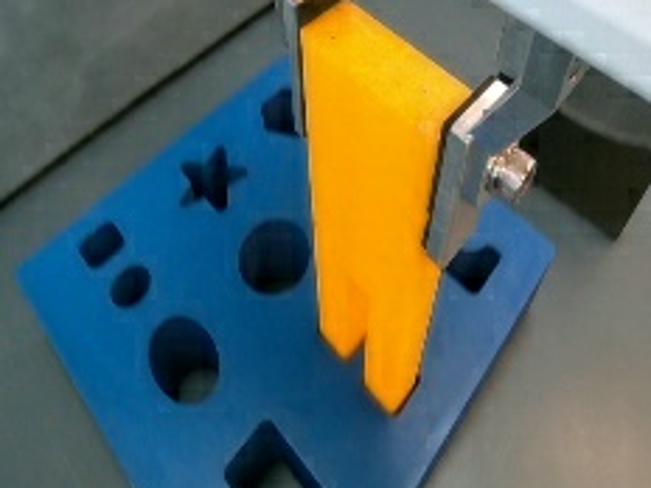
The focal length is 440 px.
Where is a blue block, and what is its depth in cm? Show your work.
Pixel: (197, 267)
Edges: (75, 224), (434, 460)
Apparent size = √((434 − 75)² + (460 − 224)²) = 430 px
Real size ≈ 23.0 cm
Depth = focal length × real size / apparent size = 440 × 23.0 / 430 = 23.5 cm
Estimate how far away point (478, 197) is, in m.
0.113
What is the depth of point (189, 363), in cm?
26.8
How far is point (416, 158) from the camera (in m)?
0.115
